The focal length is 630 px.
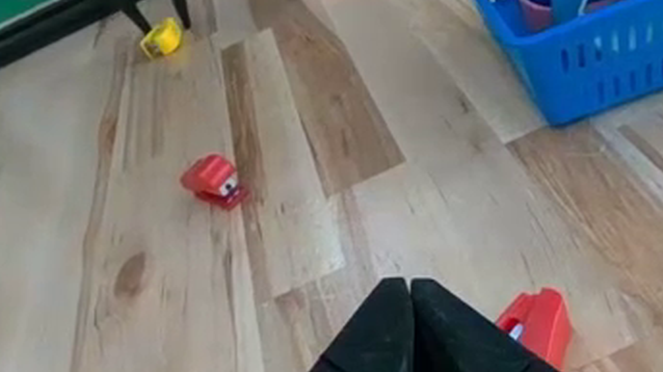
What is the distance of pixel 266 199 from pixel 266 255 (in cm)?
4.2

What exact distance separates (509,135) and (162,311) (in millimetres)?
185

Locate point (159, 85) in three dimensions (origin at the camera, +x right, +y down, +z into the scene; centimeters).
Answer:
(-13.6, -7.9, 49.6)

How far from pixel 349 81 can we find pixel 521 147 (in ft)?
0.447

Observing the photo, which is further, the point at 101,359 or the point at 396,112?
the point at 396,112

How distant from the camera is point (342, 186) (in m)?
0.314

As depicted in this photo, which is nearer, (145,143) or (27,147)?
(145,143)

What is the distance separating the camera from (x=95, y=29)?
0.665m

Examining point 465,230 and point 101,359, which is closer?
point 465,230

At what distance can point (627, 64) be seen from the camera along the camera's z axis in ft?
0.842

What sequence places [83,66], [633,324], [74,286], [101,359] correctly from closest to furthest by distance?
[633,324] → [101,359] → [74,286] → [83,66]

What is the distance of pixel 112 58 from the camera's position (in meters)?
0.580

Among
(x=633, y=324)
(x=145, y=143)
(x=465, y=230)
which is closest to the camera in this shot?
(x=633, y=324)

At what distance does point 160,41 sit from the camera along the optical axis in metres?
0.535

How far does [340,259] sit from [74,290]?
0.157 m

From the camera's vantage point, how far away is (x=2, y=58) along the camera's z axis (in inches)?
27.58

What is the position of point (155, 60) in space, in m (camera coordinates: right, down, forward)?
(-0.150, -0.107, 0.536)

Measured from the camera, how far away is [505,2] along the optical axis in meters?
0.368

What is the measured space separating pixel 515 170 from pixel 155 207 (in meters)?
0.209

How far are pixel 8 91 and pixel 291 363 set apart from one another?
1.685 ft

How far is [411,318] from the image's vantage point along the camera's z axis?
8.6 centimetres

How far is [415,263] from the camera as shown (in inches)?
10.13

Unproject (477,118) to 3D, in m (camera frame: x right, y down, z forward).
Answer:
(0.074, -0.034, 0.313)
